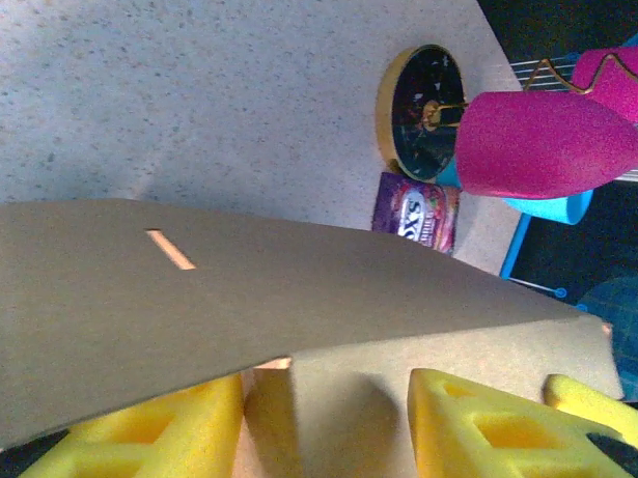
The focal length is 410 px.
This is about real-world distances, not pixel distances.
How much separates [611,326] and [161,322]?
791 millimetres

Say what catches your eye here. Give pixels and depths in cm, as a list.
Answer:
- gold-rimmed black disc (421, 110): 46.4 cm

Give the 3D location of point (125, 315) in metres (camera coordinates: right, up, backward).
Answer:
(-0.042, -0.017, -0.087)

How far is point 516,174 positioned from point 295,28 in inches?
8.82

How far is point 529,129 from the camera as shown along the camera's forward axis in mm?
271

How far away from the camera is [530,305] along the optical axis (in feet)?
0.589

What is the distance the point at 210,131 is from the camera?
0.323 m

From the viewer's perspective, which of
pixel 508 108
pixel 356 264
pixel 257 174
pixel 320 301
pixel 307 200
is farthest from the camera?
pixel 307 200

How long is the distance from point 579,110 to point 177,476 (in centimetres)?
30.2

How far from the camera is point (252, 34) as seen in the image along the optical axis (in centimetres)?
32.9

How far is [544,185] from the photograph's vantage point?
27.8cm

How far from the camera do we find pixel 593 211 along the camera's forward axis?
739 mm

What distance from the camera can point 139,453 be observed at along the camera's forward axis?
58mm

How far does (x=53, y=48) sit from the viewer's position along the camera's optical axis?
246mm

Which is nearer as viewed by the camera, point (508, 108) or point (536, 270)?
point (508, 108)

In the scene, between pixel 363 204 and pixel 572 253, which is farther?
pixel 572 253

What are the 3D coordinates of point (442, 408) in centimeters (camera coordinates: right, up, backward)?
(2.2, -3.0, -7.0)

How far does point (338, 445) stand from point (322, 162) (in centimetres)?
34.8
